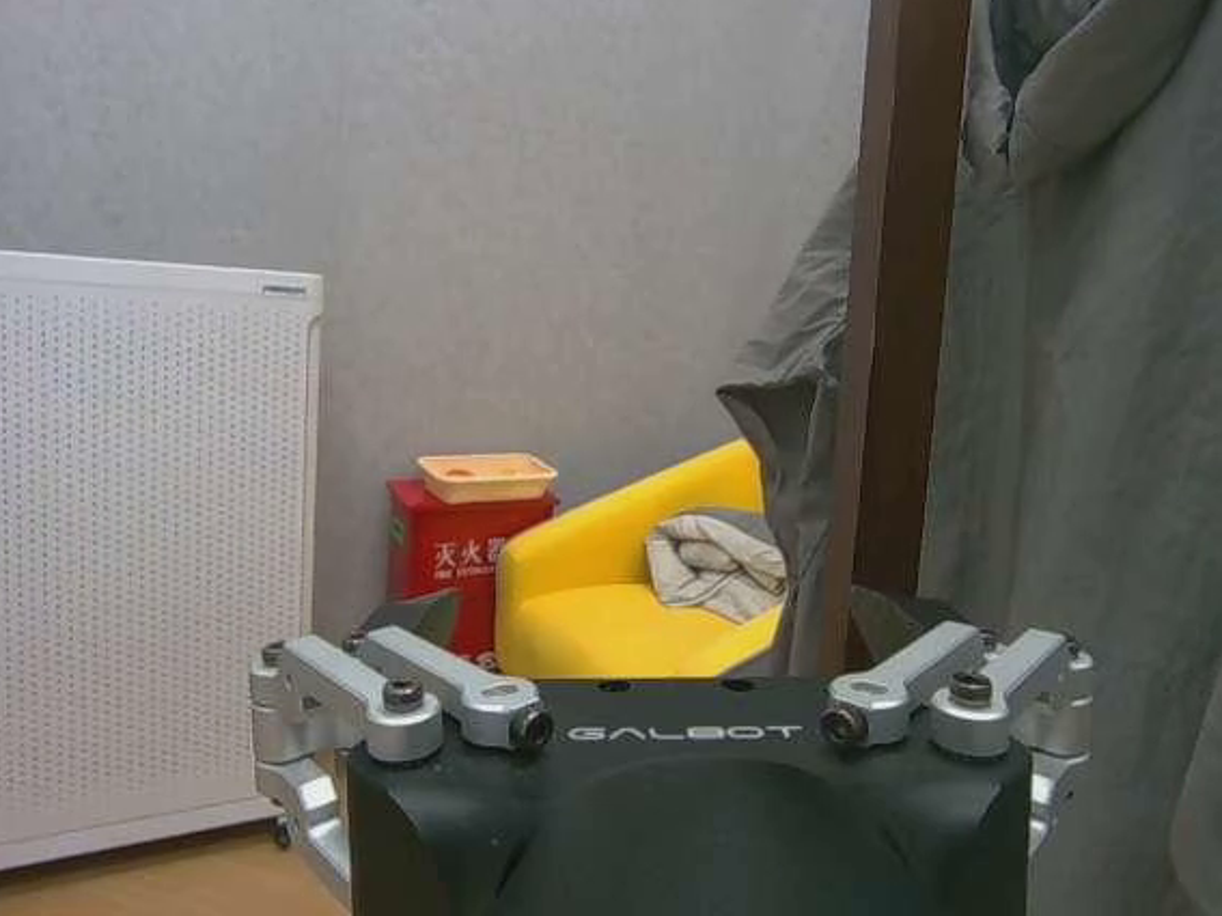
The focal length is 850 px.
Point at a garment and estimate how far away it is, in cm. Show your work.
Position in the image: (712, 559)
Endpoints: (716, 509), (716, 613)
Apparent size = 613 - 509 = 104 px
Physical size ≈ 23.7 cm
Distance = focal length * physical size / apparent size = 850 * 23.7 / 104 = 193.7 cm
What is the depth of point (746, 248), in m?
2.31
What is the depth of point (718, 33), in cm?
217.2
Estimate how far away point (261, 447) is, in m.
1.53
